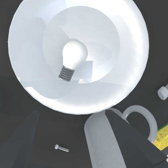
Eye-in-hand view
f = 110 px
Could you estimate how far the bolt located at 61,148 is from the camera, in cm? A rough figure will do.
About 21 cm from the camera.
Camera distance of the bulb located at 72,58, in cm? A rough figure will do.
Estimated at 13 cm.
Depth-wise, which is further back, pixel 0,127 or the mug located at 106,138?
Pixel 0,127, I'd say.
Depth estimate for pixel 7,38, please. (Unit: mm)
I'd estimate 130 mm.
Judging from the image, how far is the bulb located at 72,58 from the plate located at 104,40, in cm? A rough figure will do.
It comes to 6 cm.
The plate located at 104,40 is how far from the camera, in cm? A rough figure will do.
15 cm or so.
